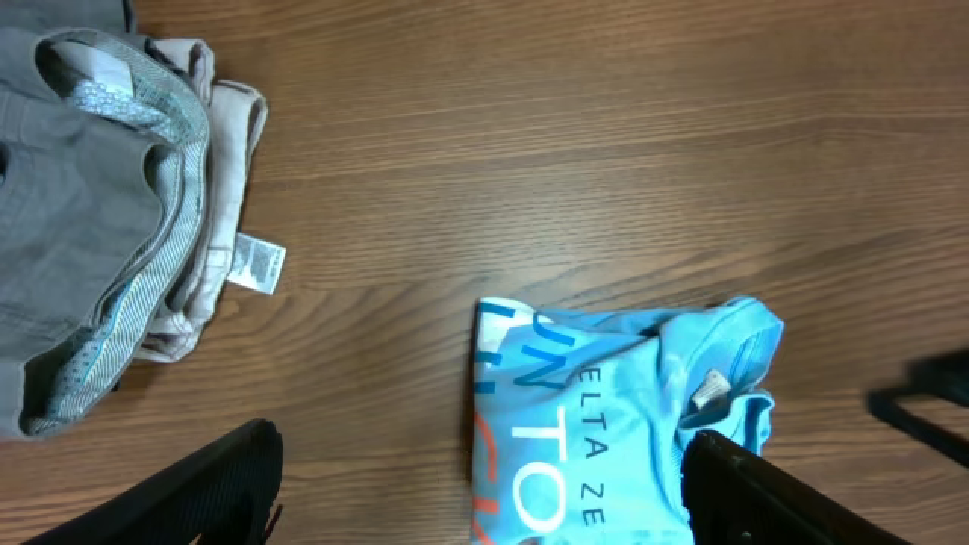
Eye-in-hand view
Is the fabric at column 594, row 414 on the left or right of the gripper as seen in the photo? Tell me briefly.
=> Right, I think.
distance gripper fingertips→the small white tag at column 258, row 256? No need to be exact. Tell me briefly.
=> I'd put it at 323 mm.
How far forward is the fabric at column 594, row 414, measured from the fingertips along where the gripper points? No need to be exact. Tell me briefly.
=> Roughly 161 mm ahead of the tips.
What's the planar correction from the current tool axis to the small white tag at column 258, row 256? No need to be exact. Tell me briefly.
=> Move 170 mm to the left and 78 mm down.
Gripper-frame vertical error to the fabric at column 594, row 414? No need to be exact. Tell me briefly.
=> Shift 137 mm down.
